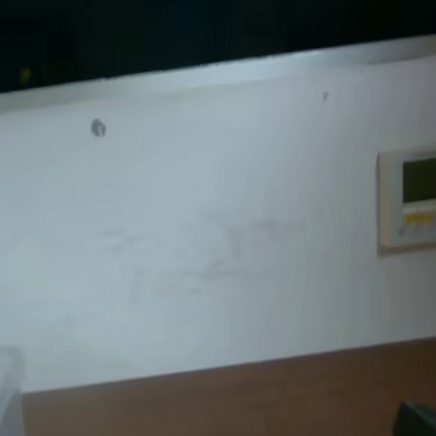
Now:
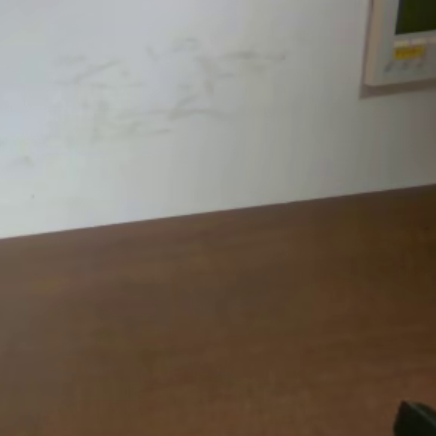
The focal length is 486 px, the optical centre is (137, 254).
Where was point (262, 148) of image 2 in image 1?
[289, 304]
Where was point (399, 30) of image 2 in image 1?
[406, 199]
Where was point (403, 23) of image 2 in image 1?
[409, 193]
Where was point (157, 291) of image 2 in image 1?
out of view
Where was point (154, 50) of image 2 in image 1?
[186, 222]
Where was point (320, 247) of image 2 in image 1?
[355, 404]
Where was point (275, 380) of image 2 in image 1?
out of view
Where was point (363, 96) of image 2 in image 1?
[381, 255]
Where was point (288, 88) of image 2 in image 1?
[310, 251]
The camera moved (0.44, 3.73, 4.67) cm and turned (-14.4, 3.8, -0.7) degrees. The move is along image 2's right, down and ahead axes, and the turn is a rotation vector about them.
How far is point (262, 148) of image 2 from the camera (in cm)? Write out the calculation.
Same point in image 1: (289, 304)
Lens distortion: small
Corrected for the turn = (289, 304) rotated by (14.4, -3.8, 0.7) degrees = (255, 183)
Parallax in y = 183 - 148 = 35 px
Pixels from centre = 183 - 254 = -71 px
Depth = (focal length * move down - pixels from centre * move ahead) / parallax = (486 * 3.73 - (-71) * 4.67) / 35 = (1812.78 - (-331.57)) / 35 = 2144.35 / 35 = 61.3 cm
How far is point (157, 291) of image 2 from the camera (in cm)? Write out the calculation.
Same point in image 1: out of view, so can't triangulate
Depth by eye: about 48.1 cm
